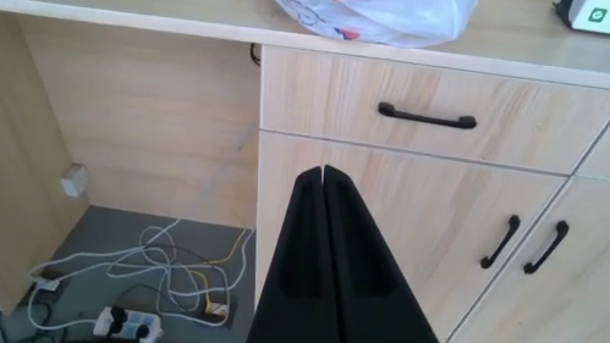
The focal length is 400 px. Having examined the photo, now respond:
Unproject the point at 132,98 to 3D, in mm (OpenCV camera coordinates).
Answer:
(-479, -205, 1150)

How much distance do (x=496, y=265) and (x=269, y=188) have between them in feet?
1.388

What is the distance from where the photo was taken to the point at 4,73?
1.032 meters

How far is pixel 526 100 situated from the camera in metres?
0.513

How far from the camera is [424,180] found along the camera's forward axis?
2.004 feet

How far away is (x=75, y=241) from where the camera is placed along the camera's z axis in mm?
1350

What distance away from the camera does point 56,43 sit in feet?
3.516

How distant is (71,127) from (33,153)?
13.3 centimetres

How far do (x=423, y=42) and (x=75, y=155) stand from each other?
1223 millimetres

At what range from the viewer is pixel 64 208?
131.9cm

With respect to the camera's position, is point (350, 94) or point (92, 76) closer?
point (350, 94)

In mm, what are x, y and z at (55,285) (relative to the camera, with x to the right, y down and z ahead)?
(-767, 353, 1226)

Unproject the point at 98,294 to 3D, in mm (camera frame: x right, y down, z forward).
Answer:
(-630, 382, 1220)

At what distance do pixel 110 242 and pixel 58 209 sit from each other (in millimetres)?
193

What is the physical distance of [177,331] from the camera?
115.9cm

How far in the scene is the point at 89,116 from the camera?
1.205 meters

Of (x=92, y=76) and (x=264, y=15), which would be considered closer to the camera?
(x=264, y=15)

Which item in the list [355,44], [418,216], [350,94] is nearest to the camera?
[355,44]

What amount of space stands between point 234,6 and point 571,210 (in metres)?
0.573

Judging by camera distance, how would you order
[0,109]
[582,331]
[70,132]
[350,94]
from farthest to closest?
[70,132] → [0,109] → [582,331] → [350,94]

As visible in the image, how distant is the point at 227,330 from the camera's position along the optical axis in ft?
3.845

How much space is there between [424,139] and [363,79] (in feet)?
0.408

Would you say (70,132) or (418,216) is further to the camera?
(70,132)
